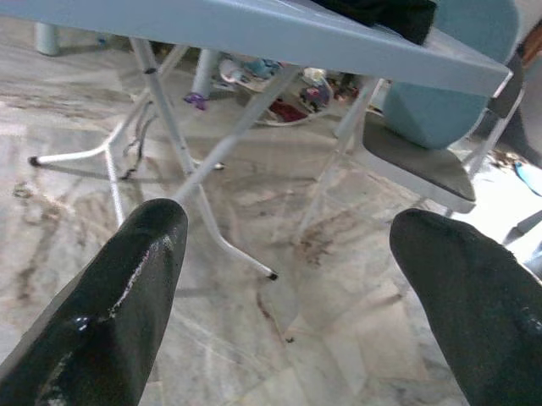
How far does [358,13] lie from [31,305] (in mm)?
870

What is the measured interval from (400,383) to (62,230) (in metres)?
1.018

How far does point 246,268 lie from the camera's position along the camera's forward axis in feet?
3.376

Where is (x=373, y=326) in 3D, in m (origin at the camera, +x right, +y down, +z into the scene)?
(0.310, 0.380, 1.052)

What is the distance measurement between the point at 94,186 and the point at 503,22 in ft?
4.271

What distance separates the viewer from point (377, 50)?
0.381m

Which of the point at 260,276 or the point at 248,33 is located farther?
the point at 260,276

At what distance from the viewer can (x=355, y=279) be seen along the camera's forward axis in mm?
1163

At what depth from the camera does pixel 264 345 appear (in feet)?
2.893

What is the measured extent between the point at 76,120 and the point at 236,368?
1.021m

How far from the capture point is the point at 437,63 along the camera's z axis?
1.455ft

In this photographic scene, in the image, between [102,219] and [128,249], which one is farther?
[102,219]

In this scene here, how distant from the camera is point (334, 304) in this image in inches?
41.58

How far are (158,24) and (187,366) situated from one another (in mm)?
737

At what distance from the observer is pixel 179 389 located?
74.7 centimetres

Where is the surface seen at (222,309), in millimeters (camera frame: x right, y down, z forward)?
(-132, 280, 909)

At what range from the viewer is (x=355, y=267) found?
120.3cm

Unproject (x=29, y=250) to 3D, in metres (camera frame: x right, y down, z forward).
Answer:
(-0.607, 0.118, 0.854)

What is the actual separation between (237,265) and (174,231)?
958 mm

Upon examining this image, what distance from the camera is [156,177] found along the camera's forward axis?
1.166 meters

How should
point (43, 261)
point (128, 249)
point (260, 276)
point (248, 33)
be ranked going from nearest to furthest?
point (128, 249), point (248, 33), point (43, 261), point (260, 276)

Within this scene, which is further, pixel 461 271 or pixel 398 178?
pixel 398 178

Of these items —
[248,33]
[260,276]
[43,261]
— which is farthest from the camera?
[260,276]
